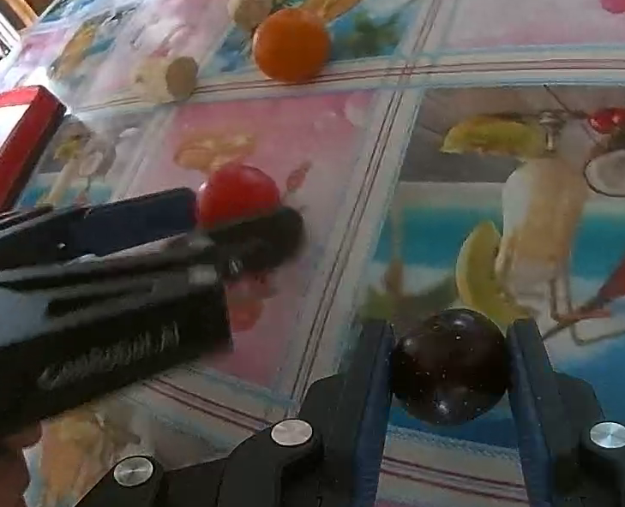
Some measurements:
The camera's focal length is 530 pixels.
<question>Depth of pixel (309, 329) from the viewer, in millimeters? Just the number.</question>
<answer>170</answer>
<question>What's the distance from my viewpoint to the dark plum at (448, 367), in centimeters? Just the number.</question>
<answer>10.6</answer>
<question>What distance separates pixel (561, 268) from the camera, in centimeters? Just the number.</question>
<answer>13.6</answer>
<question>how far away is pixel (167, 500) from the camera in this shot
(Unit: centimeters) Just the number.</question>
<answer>7.7</answer>
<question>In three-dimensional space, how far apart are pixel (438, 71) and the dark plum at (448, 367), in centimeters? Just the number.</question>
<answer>13.4</answer>
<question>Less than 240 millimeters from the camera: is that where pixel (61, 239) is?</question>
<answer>Yes.</answer>
